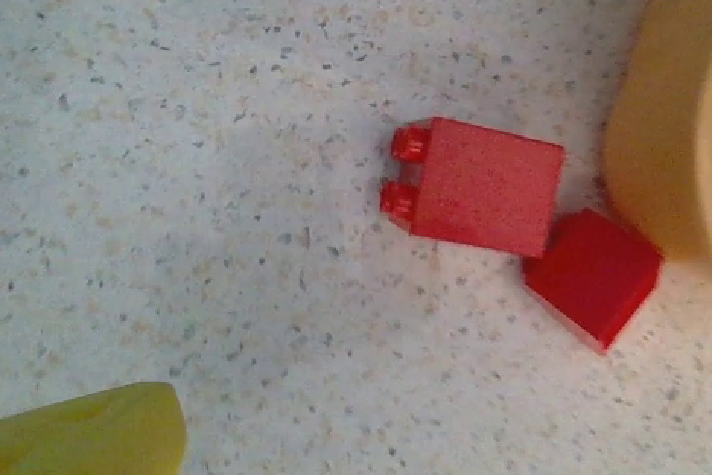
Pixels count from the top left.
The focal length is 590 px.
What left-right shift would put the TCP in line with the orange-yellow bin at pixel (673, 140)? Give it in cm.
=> right: 5.6
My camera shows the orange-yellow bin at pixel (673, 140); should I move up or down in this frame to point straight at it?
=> up
